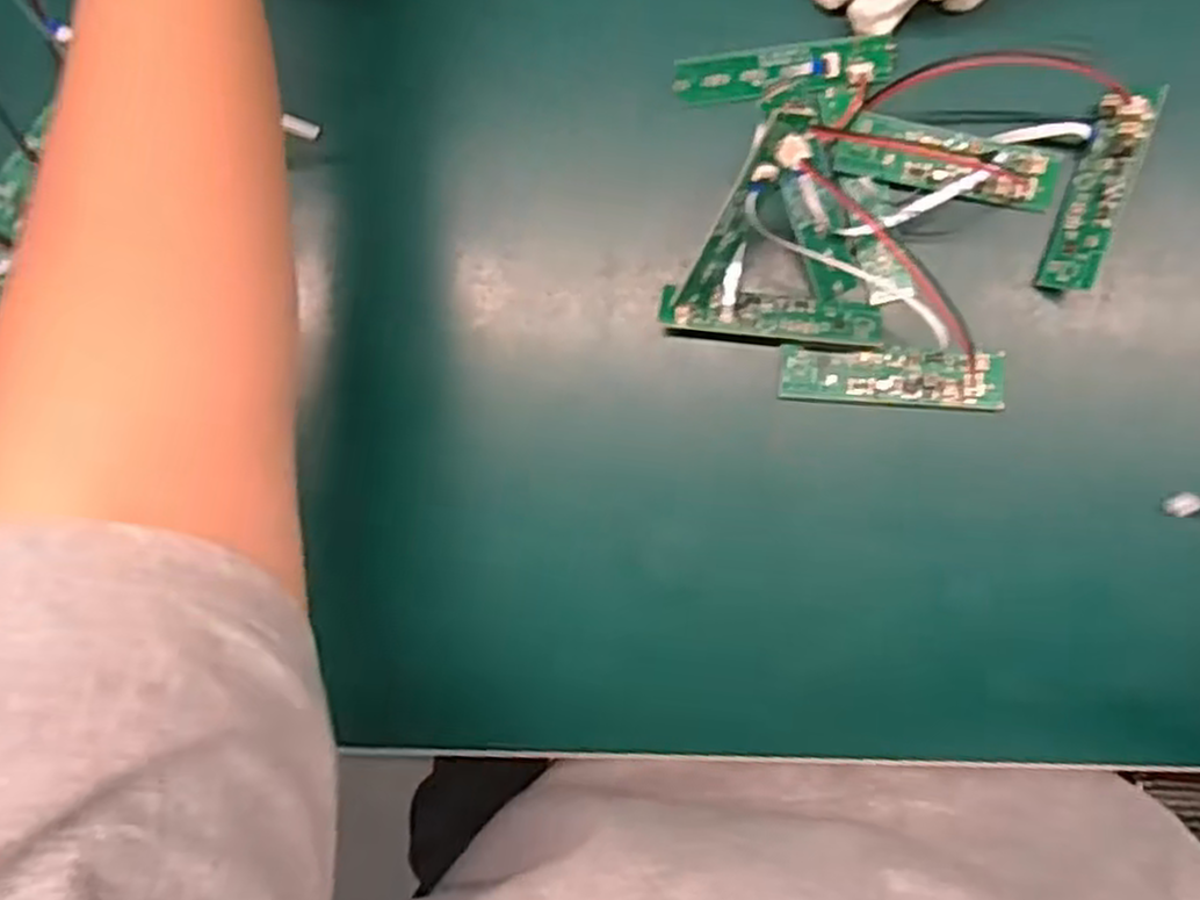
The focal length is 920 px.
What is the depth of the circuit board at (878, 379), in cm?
34.3
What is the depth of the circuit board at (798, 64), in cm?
35.2
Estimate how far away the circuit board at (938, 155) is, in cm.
34.5
